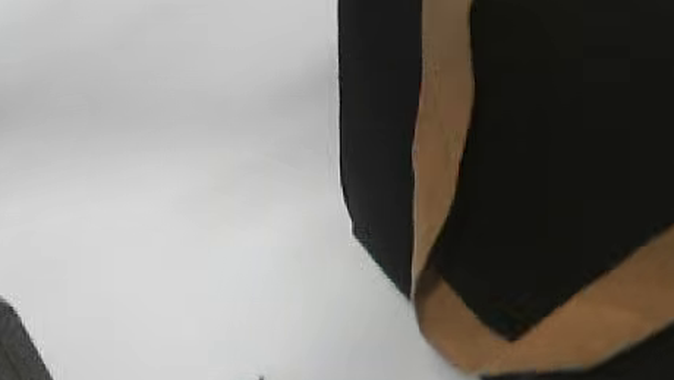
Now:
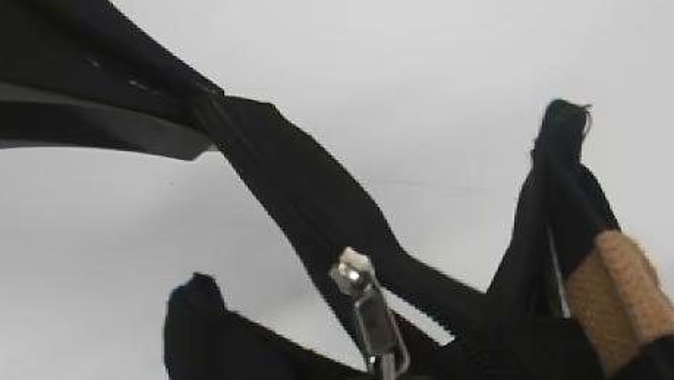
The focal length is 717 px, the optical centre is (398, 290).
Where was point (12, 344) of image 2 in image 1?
[169, 172]
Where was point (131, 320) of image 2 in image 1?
[254, 139]
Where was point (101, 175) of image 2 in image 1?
[202, 54]
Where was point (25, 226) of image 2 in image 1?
[154, 99]
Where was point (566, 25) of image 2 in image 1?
out of view
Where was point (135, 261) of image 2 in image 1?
[246, 102]
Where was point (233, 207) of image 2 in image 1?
[310, 52]
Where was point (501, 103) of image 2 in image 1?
out of view
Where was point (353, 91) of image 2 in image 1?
out of view
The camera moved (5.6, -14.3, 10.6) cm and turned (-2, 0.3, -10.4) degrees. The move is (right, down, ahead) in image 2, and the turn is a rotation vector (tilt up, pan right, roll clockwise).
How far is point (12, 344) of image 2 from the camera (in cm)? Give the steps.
Match in image 1: (169, 172)
Lens distortion: small
Without the rotation = (169, 172) rotated by (2, -0.3, 10.4) degrees = (191, 106)
Shift in y = 106 - 344 = -238 px
Pixels from centre = 106 - 290 = -184 px
Depth = (focal length * move down - pixels from centre * move ahead) / shift = (717 * (-14.3) - (-184) * 10.6) / (-238) = (-10253.1 - (-1950.4)) / (-238) = -8302.7 / (-238) = 34.9 cm
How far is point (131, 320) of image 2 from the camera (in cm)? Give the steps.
Match in image 1: (254, 139)
Lens distortion: small
Without the rotation = (254, 139) rotated by (2, -0.3, 10.4) degrees = (281, 88)
Shift in y = 88 - 320 = -232 px
Pixels from centre = 88 - 290 = -202 px
Depth = (focal length * move down - pixels from centre * move ahead) / shift = (717 * (-14.3) - (-202) * 10.6) / (-232) = (-10253.1 - (-2141.2)) / (-232) = -8111.9 / (-232) = 35.0 cm
